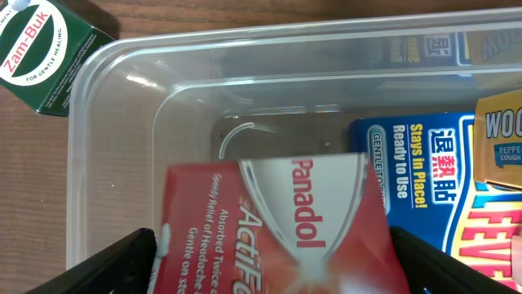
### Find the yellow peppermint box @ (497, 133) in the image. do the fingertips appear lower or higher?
The fingertips are lower in the image.

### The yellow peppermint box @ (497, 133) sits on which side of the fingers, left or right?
Should be right.

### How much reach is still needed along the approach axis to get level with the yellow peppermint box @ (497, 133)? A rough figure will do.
4 centimeters along the approach axis.

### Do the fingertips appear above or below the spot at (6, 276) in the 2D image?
The fingertips appear above the spot at (6, 276) in the 2D image.

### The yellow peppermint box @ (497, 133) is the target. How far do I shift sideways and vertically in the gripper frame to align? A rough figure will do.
Go 10 centimeters to the right and 3 centimeters up.

